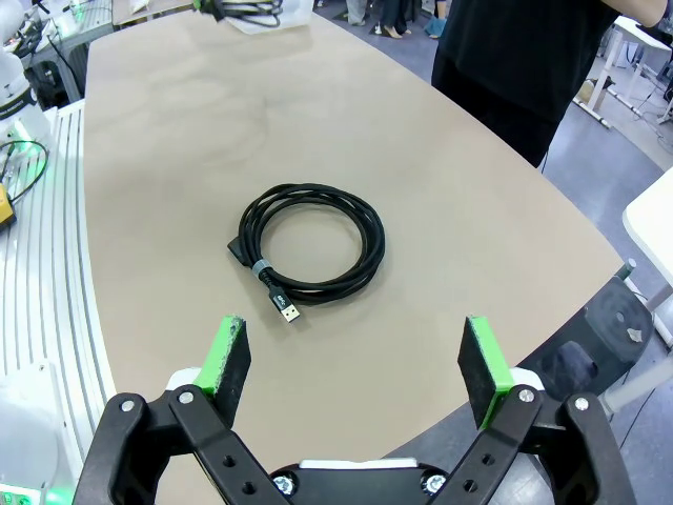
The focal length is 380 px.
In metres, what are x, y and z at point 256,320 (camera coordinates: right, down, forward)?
(-0.076, 0.053, 0.345)

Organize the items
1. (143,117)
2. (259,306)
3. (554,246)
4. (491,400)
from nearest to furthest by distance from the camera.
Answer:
1. (491,400)
2. (259,306)
3. (554,246)
4. (143,117)

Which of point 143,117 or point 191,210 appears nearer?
point 191,210

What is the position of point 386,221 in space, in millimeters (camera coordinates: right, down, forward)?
(55, -47, 426)

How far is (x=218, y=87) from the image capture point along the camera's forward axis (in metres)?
0.591

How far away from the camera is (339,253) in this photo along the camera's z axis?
0.396 meters

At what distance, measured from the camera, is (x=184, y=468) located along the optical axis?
0.855ft

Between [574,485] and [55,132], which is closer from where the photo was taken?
[574,485]

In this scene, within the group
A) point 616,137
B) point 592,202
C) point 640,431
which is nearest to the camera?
point 640,431

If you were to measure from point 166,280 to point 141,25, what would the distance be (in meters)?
0.932

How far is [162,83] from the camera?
608 millimetres

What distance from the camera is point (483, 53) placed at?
24.61 inches

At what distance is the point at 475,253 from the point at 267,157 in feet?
0.946

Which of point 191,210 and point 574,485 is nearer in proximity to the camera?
point 574,485

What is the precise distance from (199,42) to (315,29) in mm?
273

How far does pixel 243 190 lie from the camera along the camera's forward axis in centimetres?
44.3

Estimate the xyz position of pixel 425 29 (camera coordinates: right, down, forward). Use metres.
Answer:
(0.858, -2.291, 3.170)

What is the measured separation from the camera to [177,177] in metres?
0.453

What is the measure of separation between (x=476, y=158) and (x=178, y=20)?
2.935 feet

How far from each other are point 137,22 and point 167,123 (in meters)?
1.606

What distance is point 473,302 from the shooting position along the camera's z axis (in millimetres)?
369

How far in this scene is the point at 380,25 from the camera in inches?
115.17

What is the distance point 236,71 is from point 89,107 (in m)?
0.294
